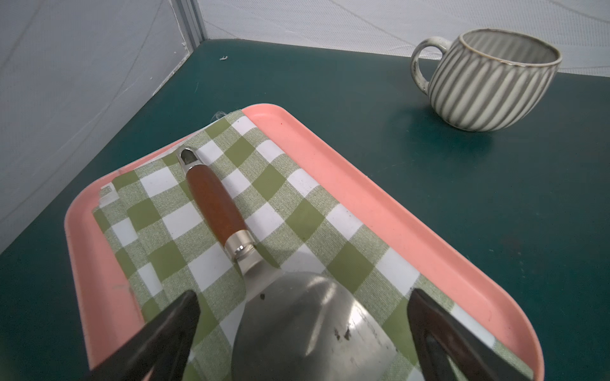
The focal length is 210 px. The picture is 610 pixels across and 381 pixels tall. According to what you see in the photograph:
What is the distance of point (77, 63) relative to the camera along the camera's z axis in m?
0.258

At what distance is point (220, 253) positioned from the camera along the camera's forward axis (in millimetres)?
159

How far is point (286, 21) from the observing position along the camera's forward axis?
377mm

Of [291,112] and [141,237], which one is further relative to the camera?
[291,112]

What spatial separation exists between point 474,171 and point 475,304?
12.6 centimetres

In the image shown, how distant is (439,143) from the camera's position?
23.6cm

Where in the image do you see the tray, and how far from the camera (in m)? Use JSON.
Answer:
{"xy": [380, 212], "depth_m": 0.184}

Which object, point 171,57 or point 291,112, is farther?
point 171,57

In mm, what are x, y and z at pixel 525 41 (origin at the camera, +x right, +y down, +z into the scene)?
(230, -138, 219)

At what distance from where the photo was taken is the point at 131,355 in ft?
0.206

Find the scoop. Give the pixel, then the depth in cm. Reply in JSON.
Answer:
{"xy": [214, 201], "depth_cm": 16.3}

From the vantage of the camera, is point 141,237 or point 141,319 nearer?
point 141,319

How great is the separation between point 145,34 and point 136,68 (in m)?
0.056

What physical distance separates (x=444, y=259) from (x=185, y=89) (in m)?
0.354

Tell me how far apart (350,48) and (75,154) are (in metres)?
0.433

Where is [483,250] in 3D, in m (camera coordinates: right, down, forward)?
(0.142, 0.049, 0.168)

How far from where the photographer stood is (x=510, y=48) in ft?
0.750

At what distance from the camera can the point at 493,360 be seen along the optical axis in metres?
0.061

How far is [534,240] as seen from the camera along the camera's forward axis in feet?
0.567
